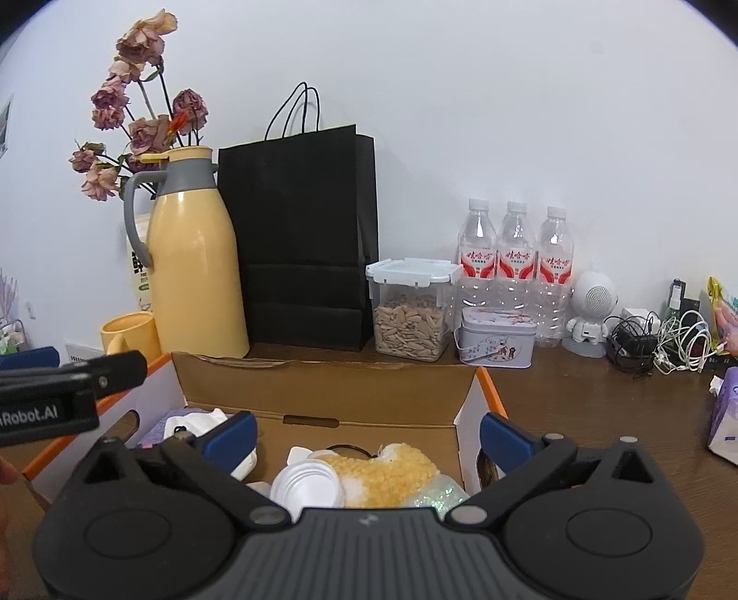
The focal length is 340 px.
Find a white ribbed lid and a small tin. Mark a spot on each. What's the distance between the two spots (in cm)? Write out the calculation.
White ribbed lid: pixel (513, 207), depth ≈ 47.5 cm
Small tin: pixel (490, 338), depth ≈ 44.5 cm
Offset across the image ≈ 21.1 cm
Depth offset = 47.5 - 44.5 = 3.0 cm
Distance = √(offset across the image² + depth offset²) = √(21.1² + 3.0²) = 21.3 cm
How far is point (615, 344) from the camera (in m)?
0.48
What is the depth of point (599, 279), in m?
0.45
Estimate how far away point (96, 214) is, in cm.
70.8
